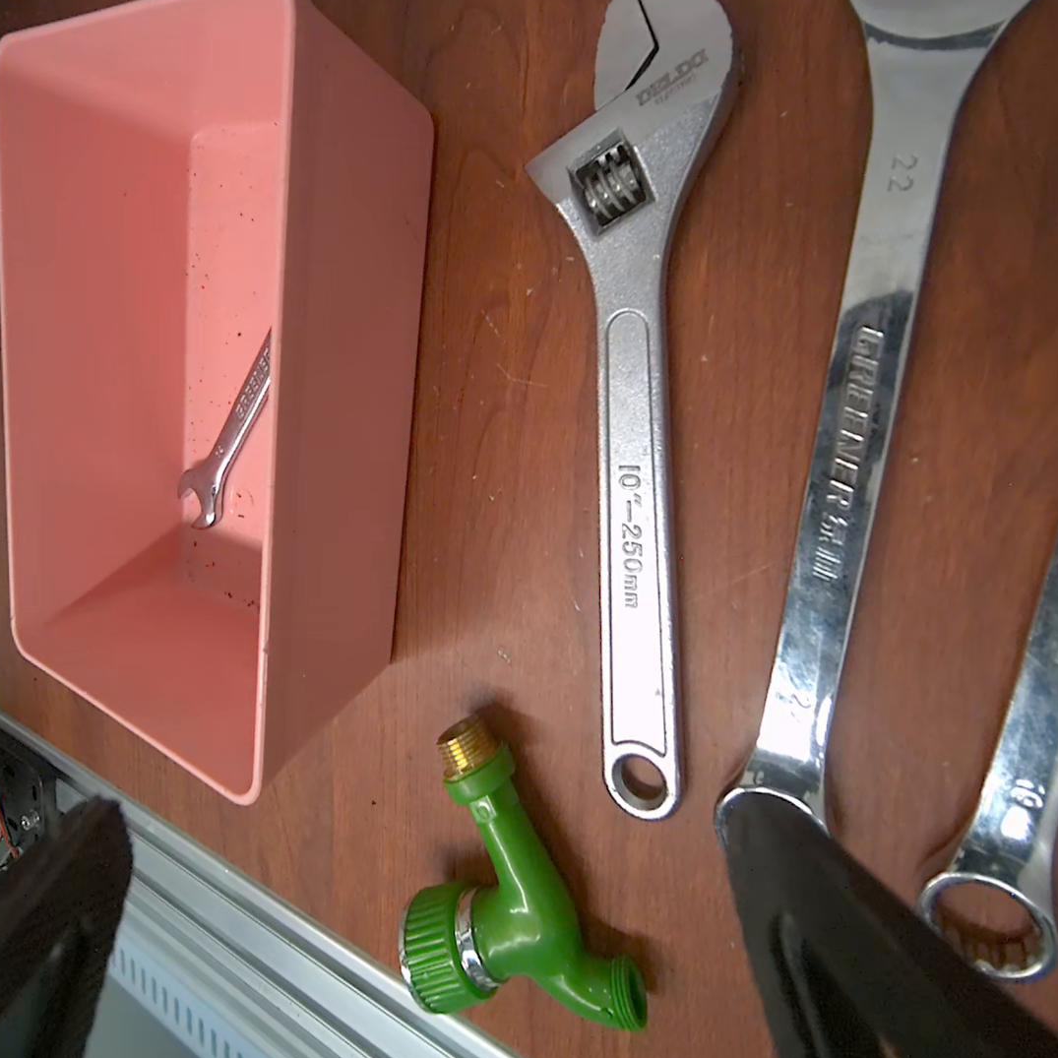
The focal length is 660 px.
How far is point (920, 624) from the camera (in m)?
0.177
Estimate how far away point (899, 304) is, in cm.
16.5
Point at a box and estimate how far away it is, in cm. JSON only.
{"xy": [349, 341], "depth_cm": 20.8}
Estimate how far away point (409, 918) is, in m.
0.255
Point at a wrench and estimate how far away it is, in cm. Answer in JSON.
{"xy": [234, 422], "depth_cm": 31.0}
